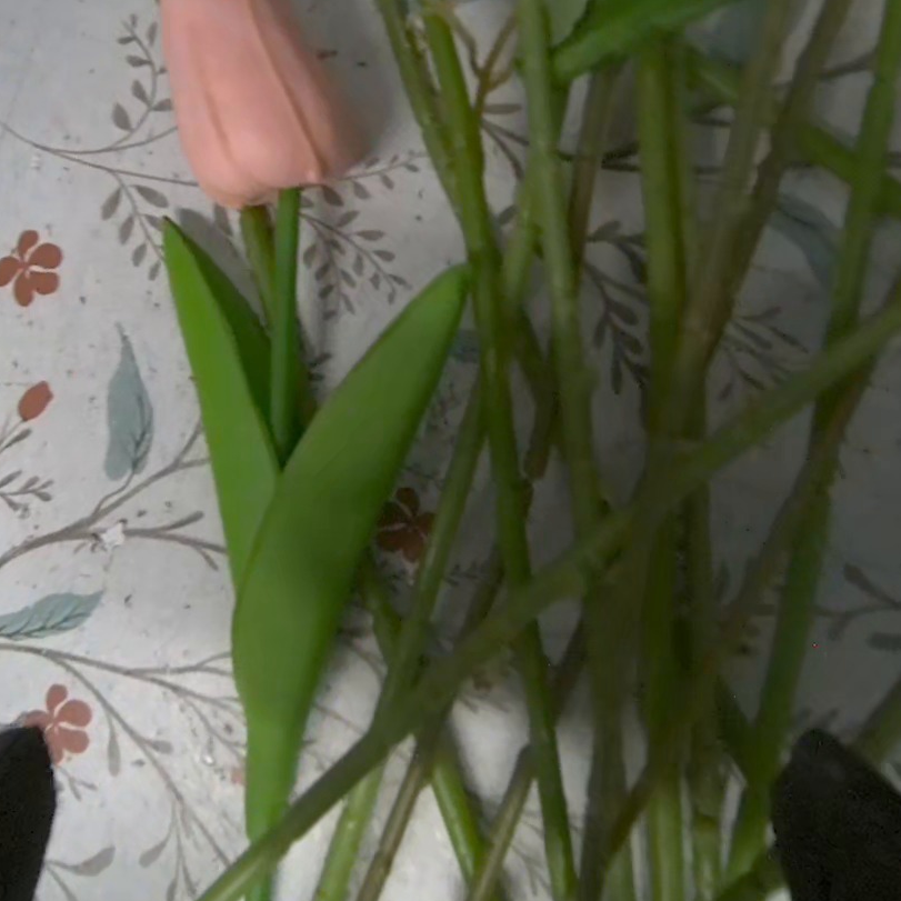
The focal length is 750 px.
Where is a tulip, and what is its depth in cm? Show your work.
Location: (258, 106)
Edges: (175, 106), (306, 41)
Span in pixels = √((306 − 175)² + (106 − 41)²) = 146 px
Physical span ≈ 2.7 cm
Depth = focal length × physical span ÷ span in pixels = 750 × 2.7 ÷ 146 = 13.9 cm
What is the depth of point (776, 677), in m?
0.130
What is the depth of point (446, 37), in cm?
13.1
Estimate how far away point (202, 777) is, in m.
0.158
